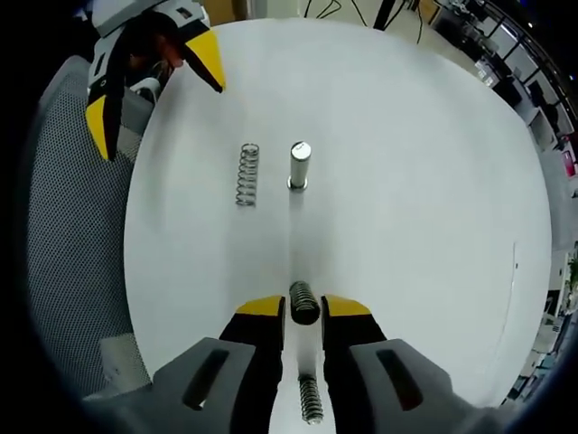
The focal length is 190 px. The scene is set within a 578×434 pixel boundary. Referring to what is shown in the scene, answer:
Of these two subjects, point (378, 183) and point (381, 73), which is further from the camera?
point (381, 73)

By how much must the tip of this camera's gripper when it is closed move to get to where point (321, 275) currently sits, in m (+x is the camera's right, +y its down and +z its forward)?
(0.016, -0.013, 0.020)

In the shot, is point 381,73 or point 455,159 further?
point 381,73

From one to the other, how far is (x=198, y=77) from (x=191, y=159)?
139mm

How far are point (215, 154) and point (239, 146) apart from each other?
0.081 ft

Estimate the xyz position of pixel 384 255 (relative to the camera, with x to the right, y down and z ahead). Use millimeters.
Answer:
(76, 35, 150)

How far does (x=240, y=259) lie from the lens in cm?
14.5

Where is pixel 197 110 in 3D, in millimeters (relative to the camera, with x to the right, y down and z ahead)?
(-112, -117, 173)

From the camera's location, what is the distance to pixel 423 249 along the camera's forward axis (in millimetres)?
152

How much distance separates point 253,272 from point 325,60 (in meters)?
0.27

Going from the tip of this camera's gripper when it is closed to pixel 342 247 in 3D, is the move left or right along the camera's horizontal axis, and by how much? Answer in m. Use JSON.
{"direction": "right", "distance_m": 0.034}

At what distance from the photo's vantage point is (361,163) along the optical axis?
0.542 feet

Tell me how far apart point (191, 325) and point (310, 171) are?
175 mm

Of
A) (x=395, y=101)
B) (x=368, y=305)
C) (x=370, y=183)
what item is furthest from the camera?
(x=395, y=101)

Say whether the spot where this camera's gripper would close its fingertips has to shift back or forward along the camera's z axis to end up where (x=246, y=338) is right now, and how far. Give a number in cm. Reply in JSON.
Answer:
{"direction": "back", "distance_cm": 6.4}

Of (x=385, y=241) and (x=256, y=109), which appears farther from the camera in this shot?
(x=256, y=109)

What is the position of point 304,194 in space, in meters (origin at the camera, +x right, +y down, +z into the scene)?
(0.007, -0.016, 0.157)

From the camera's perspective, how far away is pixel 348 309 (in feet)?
0.28

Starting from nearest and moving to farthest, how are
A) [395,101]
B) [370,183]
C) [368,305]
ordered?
[368,305] < [370,183] < [395,101]

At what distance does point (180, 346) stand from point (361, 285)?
0.18m

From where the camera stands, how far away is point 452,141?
181 millimetres

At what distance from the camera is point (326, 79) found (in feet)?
0.61

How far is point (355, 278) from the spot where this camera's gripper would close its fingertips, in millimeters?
50

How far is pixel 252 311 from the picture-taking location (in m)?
0.09

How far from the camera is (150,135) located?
0.17 m

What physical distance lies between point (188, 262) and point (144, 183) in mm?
102

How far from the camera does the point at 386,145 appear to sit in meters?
0.17
